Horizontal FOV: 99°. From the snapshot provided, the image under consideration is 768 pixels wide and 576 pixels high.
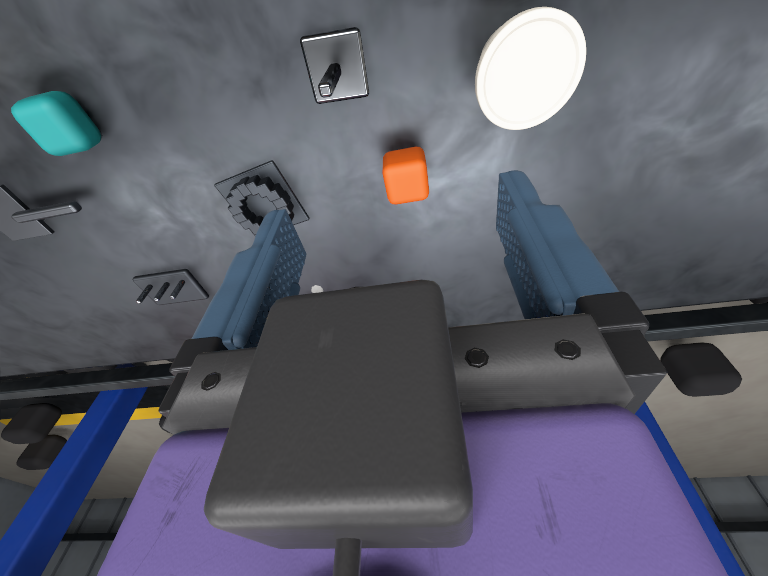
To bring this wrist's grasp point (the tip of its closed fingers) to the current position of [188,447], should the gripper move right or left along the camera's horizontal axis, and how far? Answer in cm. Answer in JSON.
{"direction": "left", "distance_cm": 4.3}

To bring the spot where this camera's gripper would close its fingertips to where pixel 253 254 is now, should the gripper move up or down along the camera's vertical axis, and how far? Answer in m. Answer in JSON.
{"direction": "down", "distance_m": 0.020}

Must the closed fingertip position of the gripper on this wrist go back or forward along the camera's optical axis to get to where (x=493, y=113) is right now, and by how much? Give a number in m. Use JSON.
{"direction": "forward", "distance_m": 0.119}

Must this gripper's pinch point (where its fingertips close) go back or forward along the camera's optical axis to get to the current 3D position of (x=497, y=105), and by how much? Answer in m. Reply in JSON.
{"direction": "forward", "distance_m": 0.116}

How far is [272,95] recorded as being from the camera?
311mm

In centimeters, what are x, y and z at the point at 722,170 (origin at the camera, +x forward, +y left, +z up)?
(35.6, -36.7, 12.7)

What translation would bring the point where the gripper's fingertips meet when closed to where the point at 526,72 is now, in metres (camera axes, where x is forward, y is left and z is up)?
(0.099, -0.106, 0.133)

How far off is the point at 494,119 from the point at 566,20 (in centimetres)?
7.4

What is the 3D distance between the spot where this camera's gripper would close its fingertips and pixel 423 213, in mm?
255

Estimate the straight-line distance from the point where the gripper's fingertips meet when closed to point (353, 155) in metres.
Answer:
0.23

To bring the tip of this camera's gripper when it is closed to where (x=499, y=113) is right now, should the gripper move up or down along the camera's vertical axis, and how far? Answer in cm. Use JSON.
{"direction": "up", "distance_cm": 11.3}

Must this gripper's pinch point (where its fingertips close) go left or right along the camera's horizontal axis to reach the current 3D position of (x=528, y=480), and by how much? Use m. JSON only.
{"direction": "right", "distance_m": 0.018}

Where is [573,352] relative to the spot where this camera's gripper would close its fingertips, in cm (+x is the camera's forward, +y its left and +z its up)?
(-9.0, -3.3, -4.6)

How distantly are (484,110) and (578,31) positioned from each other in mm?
76

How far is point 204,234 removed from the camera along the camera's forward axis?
427 millimetres

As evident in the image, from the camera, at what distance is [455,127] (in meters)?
0.33

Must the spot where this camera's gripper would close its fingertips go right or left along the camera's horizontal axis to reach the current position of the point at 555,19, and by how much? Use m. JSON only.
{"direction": "right", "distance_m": 0.116}

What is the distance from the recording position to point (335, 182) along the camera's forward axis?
1.222 feet

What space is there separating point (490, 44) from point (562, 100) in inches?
2.98

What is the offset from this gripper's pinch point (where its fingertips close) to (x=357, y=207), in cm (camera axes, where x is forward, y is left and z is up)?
(24.0, 3.6, 6.4)
